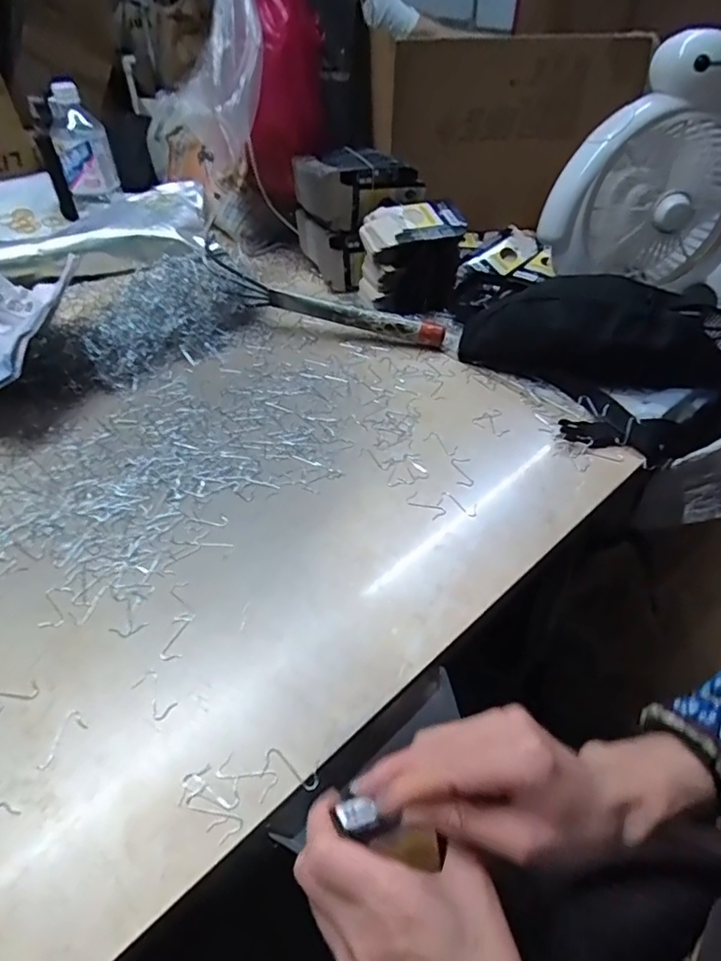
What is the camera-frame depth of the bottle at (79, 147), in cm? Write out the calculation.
Edge pixels: (58, 80), (101, 200)
Real size parallel to the image plane ≈ 19.0 cm
Size in the image = √((101 - 58)² + (200 - 80)²) = 127 px
Focal length ≈ 540 px
Distance from the camera = focal length · real size / size in the image = 540 · 19.0 / 127 = 80.8 cm
